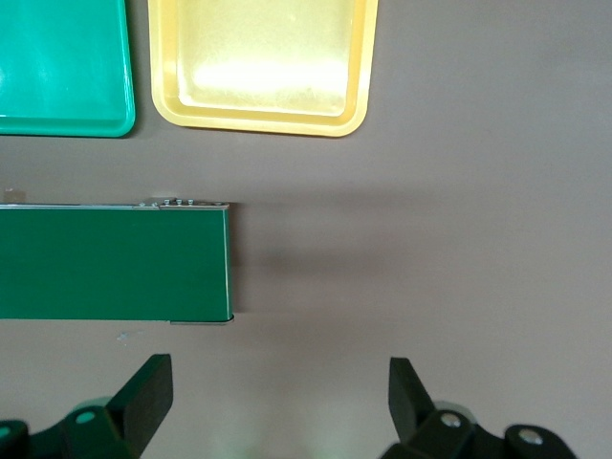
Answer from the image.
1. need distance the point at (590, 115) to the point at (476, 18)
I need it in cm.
About 20.1 centimeters.
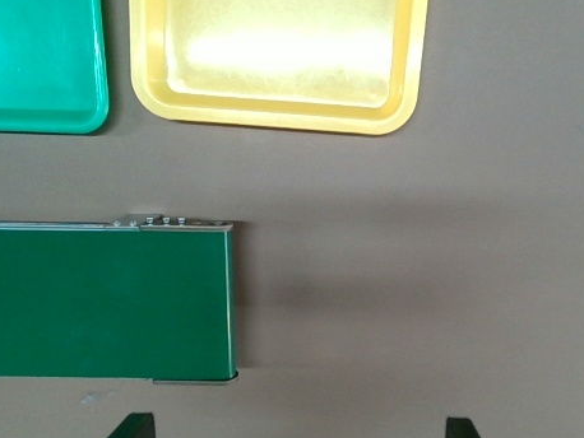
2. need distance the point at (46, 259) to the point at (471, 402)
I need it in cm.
About 47.1 centimeters.
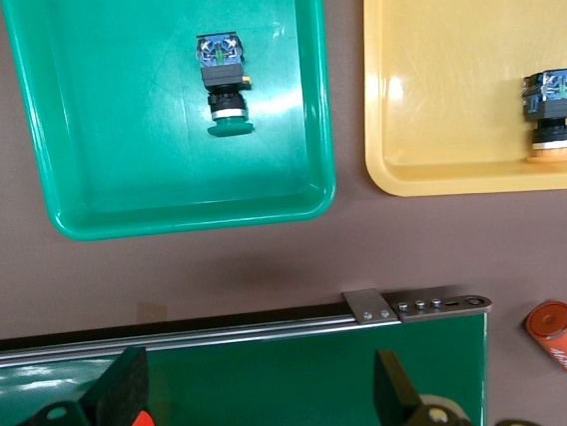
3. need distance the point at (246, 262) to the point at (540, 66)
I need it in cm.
About 32.5 centimeters.
